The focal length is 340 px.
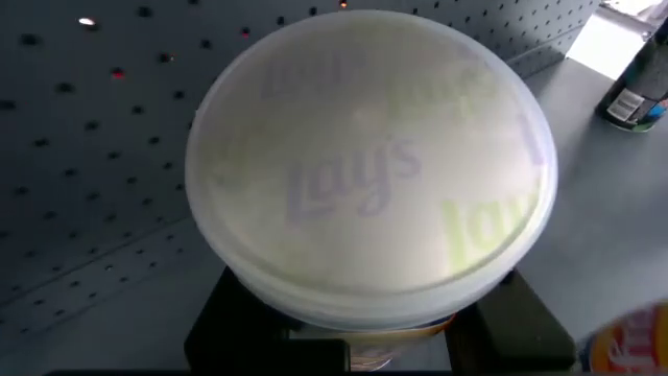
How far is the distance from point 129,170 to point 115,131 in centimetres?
3.3

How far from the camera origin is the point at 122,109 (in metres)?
0.22

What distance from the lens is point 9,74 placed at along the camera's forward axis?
6.95 inches

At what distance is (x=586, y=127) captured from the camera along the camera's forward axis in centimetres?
42.9

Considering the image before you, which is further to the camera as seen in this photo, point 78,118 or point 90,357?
point 90,357

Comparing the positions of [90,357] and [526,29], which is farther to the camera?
[526,29]

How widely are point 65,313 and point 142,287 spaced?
0.06m

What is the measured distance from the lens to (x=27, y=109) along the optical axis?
7.48 inches

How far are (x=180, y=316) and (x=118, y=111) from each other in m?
0.17

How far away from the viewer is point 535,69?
0.50 m

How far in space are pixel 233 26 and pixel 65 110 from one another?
114 millimetres

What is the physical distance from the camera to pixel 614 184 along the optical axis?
0.37 m

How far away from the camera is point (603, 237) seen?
326 millimetres

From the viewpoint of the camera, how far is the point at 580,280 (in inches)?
11.71

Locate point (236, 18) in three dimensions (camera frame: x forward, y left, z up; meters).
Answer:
(0.219, 0.064, 0.117)

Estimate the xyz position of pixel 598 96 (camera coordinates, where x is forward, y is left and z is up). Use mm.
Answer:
(469, -371, 140)

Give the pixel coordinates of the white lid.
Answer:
[372,198]

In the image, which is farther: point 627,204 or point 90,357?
point 627,204
